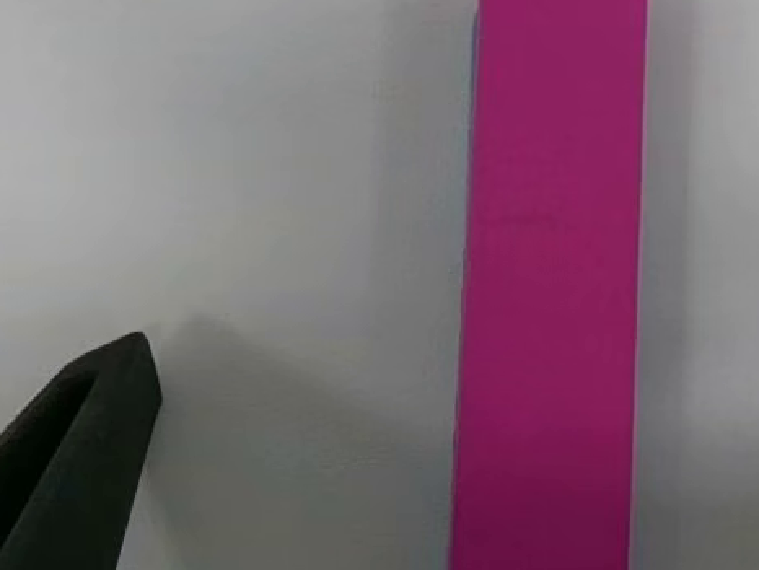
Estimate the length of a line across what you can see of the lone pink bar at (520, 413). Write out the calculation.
Real span ≈ 2.0 cm
Edge pixels: (457, 410), (634, 419)
Span in the image = sqrt((634 - 457)^2 + (419 - 410)^2) = 177 px
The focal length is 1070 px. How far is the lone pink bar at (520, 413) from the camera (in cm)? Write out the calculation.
Depth = focal length * real span / span in the image = 1070 * 2.0 / 177 = 12.1 cm
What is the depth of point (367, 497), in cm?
13.2
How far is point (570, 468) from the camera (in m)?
0.12
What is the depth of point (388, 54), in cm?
14.1
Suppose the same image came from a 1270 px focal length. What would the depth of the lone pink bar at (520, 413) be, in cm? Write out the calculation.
Depth = focal length * real span / span in the image = 1270 * 2.0 / 177 = 14.4 cm
